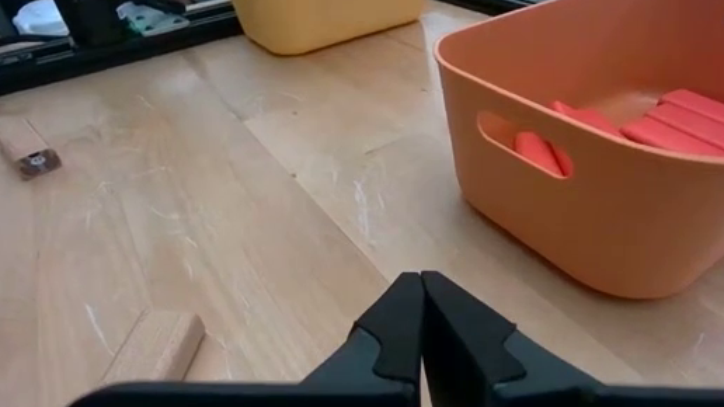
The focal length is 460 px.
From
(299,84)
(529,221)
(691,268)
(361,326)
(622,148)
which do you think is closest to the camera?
(361,326)

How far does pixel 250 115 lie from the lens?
1.153 ft

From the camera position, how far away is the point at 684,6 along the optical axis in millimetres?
268

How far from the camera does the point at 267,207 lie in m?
0.257

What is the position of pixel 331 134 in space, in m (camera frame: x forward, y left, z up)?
(0.317, 0.021, 0.048)

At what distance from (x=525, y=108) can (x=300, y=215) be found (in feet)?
0.440

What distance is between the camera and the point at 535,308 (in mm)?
184

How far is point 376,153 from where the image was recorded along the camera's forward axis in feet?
0.950

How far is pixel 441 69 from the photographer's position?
194mm

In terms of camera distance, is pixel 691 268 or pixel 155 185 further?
pixel 155 185

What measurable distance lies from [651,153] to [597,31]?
177mm

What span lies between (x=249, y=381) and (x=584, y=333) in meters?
0.130

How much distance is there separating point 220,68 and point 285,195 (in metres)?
0.235

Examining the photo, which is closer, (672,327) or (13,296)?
(672,327)

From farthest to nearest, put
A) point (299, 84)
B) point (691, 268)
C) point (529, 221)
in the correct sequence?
1. point (299, 84)
2. point (529, 221)
3. point (691, 268)

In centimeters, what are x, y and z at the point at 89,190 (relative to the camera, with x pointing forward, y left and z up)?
(29.1, 17.2, 0.8)

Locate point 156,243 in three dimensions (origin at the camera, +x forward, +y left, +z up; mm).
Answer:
(243, 108, -21)

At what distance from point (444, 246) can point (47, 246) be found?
0.213 m

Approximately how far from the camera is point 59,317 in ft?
0.683

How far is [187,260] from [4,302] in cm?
8.5

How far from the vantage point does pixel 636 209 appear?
14.4cm

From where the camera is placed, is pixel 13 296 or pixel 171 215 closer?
pixel 13 296

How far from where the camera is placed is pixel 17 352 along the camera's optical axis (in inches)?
7.68
